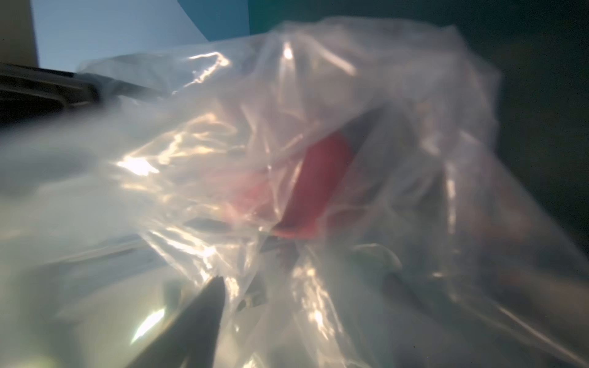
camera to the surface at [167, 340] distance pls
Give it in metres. about 0.064 metres
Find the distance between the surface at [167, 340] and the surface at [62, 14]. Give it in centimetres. about 63.1 centimetres
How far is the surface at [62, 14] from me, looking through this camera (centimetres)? about 39.9 centimetres
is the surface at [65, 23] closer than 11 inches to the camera nope
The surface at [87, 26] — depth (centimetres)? about 41.2 centimetres
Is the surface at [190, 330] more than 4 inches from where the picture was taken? nope
